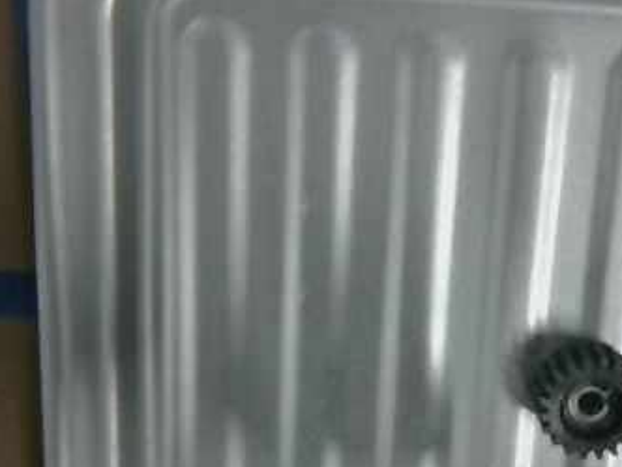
Prompt: Tell me how far into the scene the point at (336, 51) sits, measured from the camera.
(A) 30.6 cm
(B) 19.8 cm
Response: B

Prompt: What's the depth of the ribbed silver tray at (186, 284) in this frame?
(A) 21.0 cm
(B) 41.3 cm
(C) 81.2 cm
Response: A

Prompt: So how far away from us is the point at (617, 38) in this picture?
(A) 35.9 cm
(B) 19.2 cm
Response: B

Prompt: Need depth of the point at (132, 282) from the camera.
(A) 86.0 cm
(B) 42.3 cm
(C) 10.2 cm
(D) 20.8 cm
Response: D

Prompt: What is the direct line distance between the point at (547, 419) and the ribbed silver tray at (186, 284)?
(A) 15.3 cm
(B) 9.1 cm
Response: B

Prompt: At what distance from the camera does the point at (274, 158) appear?
(A) 34.2 cm
(B) 57.1 cm
(C) 12.2 cm
(D) 20.5 cm
Response: D

Prompt: So how far is the point at (489, 233) from the point at (274, 158)?
(A) 5.4 cm
(B) 3.6 cm
Response: A

